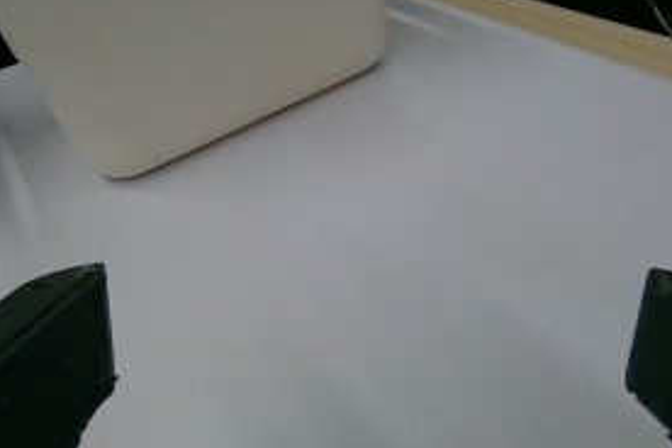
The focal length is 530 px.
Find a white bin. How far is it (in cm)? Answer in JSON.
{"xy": [171, 40], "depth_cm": 30.2}
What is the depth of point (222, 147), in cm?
36.2
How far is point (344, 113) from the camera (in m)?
0.37
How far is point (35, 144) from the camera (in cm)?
39.8
